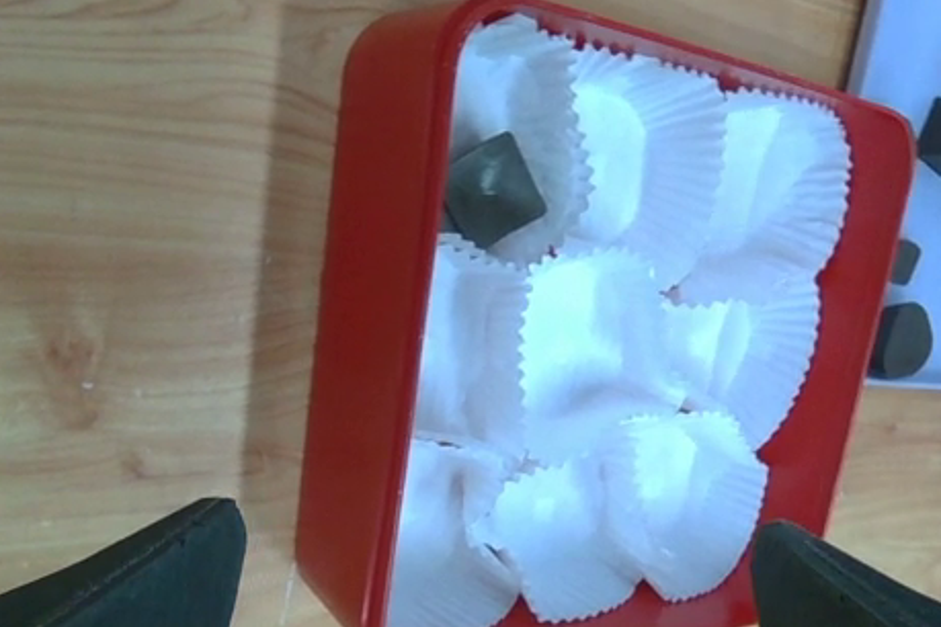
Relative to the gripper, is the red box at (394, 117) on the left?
Yes.

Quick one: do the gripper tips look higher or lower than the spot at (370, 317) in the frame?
Lower.

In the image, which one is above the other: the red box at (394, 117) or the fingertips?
The red box at (394, 117).

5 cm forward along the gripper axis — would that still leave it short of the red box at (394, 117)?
Yes.

